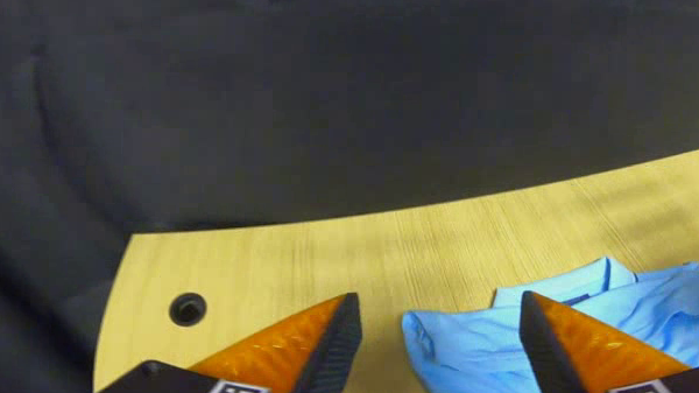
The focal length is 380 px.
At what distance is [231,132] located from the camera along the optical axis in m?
0.391

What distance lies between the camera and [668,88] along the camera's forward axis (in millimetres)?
310

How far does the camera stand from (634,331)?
0.280 m

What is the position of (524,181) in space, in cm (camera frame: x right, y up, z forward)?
(22.9, 1.9, 45.0)

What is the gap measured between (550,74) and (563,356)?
325 millimetres

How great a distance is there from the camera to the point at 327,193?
18.32 inches

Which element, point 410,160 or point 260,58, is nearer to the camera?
point 260,58

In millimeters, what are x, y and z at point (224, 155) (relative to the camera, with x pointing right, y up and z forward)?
(-149, 49, 419)

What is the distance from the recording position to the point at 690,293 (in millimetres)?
276

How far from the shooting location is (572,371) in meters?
0.082

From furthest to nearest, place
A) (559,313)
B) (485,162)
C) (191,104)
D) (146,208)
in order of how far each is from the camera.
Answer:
(146,208) → (485,162) → (191,104) → (559,313)

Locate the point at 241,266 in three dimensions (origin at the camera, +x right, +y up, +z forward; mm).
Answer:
(-146, -106, 476)

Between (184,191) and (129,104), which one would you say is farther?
(184,191)

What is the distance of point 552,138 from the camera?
1.266 ft

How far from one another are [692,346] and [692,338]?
12mm

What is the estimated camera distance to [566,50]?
28.7 centimetres

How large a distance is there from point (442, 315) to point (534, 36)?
323 millimetres

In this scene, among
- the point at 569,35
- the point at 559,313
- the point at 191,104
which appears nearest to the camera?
the point at 559,313

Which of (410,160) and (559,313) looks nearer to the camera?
(559,313)

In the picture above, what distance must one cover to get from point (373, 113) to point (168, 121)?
235mm

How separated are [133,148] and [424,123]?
362 mm

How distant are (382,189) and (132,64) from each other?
13.44 inches

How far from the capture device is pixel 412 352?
33.7 cm
